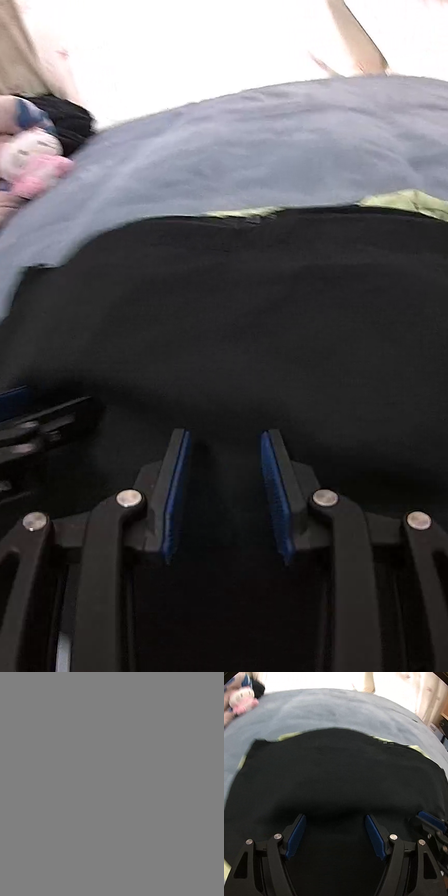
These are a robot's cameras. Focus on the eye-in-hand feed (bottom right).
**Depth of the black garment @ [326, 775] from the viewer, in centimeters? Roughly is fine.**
The camera is 13 centimeters from the black garment @ [326, 775].

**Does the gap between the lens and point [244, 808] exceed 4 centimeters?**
Yes.

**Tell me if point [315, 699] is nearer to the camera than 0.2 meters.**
No.

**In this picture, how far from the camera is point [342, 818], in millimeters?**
Roughly 112 millimeters.

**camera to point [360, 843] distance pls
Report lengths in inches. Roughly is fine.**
I'd estimate 4 inches.

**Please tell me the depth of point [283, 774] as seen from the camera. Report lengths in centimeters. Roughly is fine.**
That's 13 centimeters.

